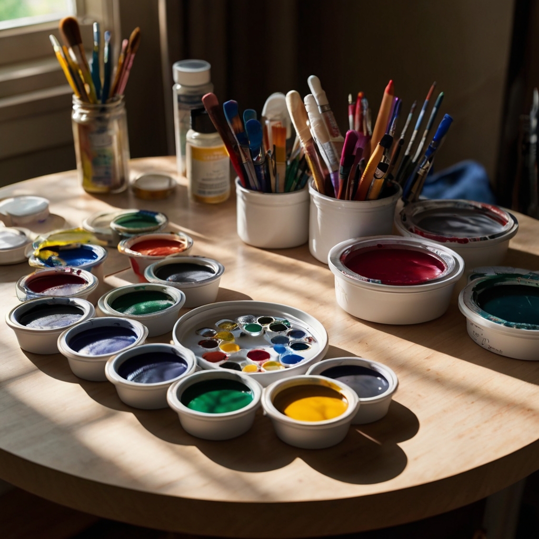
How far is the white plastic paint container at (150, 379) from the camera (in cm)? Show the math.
Edges: (105, 370), (195, 370)
Real span across the line of sight ≈ 10.2 cm
Span in the image = 195 − 105 = 90 px
Focal length ≈ 700 px
Distance from the camera = focal length × real span / span in the image = 700 × 10.2 / 90 = 79.3 cm
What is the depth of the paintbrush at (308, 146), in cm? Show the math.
Edges: (290, 91), (324, 193)
Real span across the line of sight ≈ 16.7 cm
Span in the image = √((324 − 290)² + (193 − 91)²) = 108 px
Distance from the camera = focal length × real span / span in the image = 700 × 16.7 / 108 = 108.2 cm
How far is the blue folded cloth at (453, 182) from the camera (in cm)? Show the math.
Edges: (421, 192), (495, 198)
Real span across the line of sight ≈ 20.3 cm
Span in the image = √((495 − 421)² + (198 − 192)²) = 74 px
Distance from the camera = focal length × real span / span in the image = 700 × 20.3 / 74 = 192.0 cm
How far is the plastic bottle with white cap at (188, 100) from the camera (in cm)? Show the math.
Edges: (185, 59), (185, 175)
Real span across the line of sight ≈ 22.6 cm
Span in the image = 175 − 59 = 116 px
Distance from the camera = focal length × real span / span in the image = 700 × 22.6 / 116 = 136.4 cm
